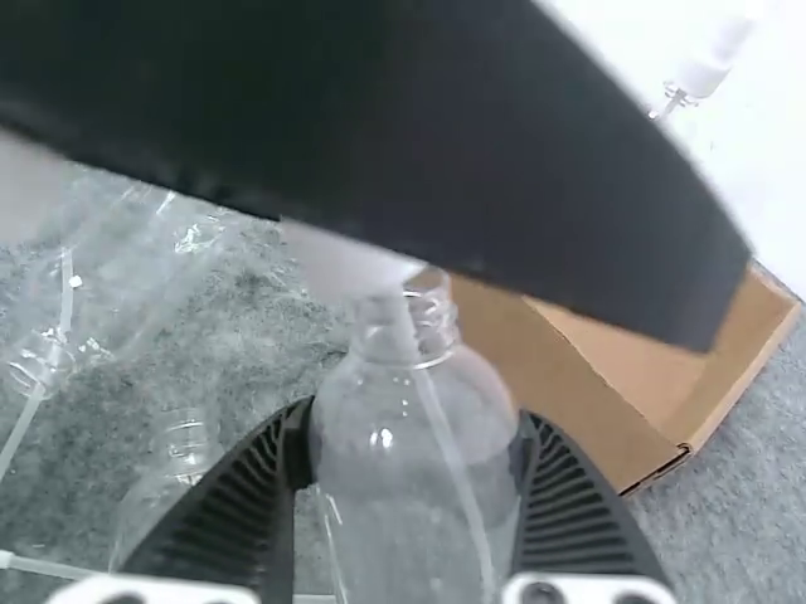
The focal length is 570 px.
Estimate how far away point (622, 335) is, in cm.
31.4
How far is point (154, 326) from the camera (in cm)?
21.7
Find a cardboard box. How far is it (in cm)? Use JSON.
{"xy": [642, 383], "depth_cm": 29.5}
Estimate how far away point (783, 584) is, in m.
0.25
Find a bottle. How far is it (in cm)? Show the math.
Position in the image: (416, 443)
Opposite edges: (310, 436), (518, 436)
Size in pixels = 518 - 310 = 208 px
Physical size ≈ 4.2 cm
Distance = focal length · physical size / size in pixels = 570 · 4.2 / 208 = 11.5 cm
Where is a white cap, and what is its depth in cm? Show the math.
Position in the image: (700, 74)
Opposite edges: (707, 34), (736, 55)
Size in pixels = √((736 - 707)² + (55 - 34)²) = 36 px
Physical size ≈ 1.6 cm
Distance = focal length · physical size / size in pixels = 570 · 1.6 / 36 = 25.3 cm
